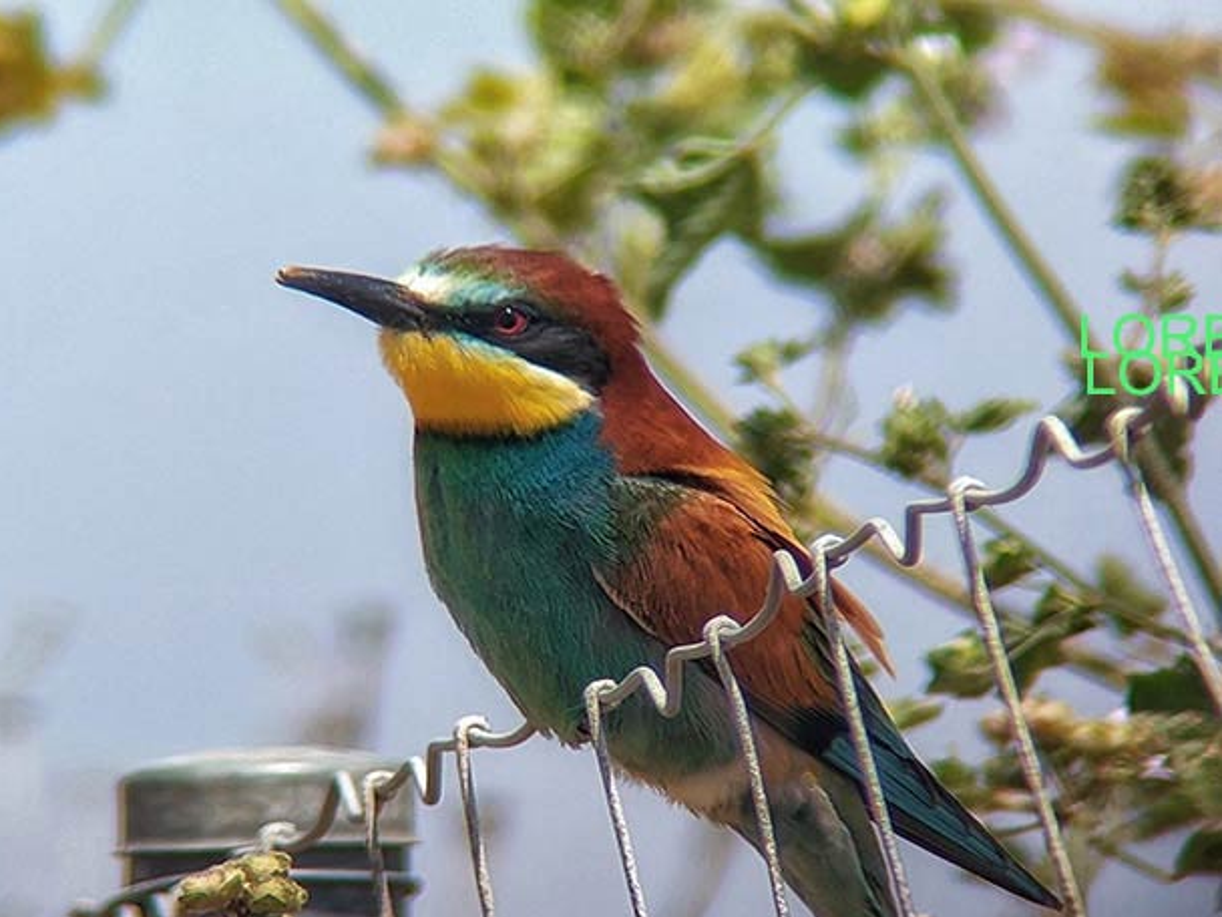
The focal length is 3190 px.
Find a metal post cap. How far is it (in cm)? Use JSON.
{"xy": [252, 799], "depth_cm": 62.1}
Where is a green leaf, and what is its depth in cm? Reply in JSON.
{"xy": [871, 260], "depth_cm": 82.4}
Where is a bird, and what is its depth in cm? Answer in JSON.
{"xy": [646, 576], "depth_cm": 68.8}
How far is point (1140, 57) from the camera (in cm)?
76.8
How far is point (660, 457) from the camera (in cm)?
70.4
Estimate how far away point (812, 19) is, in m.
0.720
